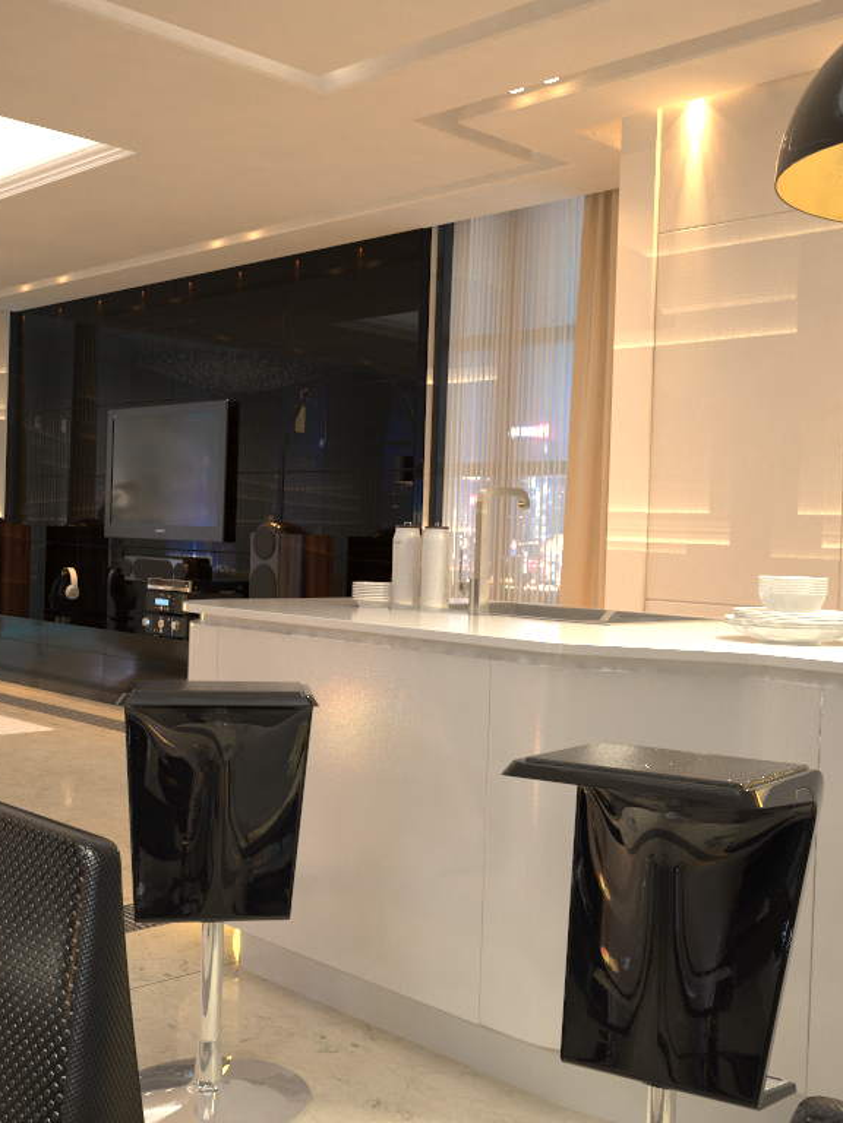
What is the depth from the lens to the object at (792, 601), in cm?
258.4
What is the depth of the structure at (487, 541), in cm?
316.6
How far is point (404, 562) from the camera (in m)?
3.232
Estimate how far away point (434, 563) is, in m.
3.159
